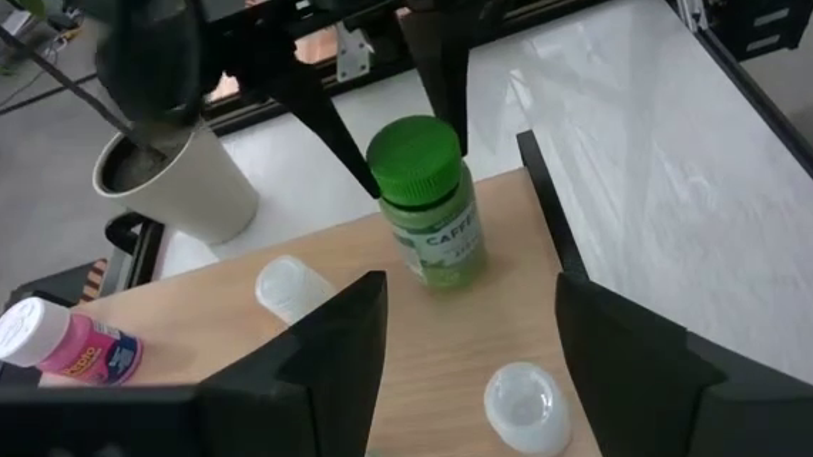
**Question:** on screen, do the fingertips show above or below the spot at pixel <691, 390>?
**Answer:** above

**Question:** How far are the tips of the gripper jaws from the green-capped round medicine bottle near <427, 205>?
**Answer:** 4.3 inches

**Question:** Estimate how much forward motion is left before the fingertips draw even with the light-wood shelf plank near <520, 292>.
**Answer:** 6.0 inches

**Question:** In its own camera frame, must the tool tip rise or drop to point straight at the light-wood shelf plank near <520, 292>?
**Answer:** down

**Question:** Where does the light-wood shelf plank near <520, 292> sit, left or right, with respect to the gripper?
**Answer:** right

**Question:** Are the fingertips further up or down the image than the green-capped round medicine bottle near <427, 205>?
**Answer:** down

